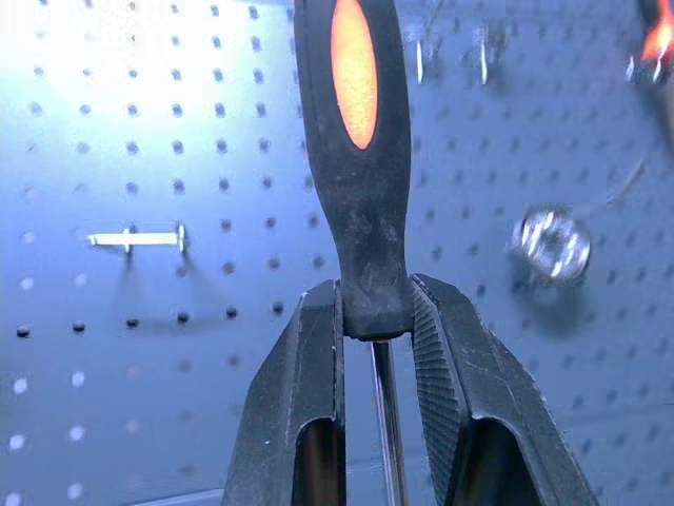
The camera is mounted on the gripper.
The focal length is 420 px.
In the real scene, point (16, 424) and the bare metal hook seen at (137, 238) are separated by 4.3 inches, point to point.
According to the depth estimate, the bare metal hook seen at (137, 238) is 9.2 inches from the camera.
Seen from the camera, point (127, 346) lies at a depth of 8.6 inches.
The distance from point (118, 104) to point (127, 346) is 5.8 inches.
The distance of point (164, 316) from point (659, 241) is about 13.2 inches.
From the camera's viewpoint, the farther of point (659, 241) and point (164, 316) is point (659, 241).
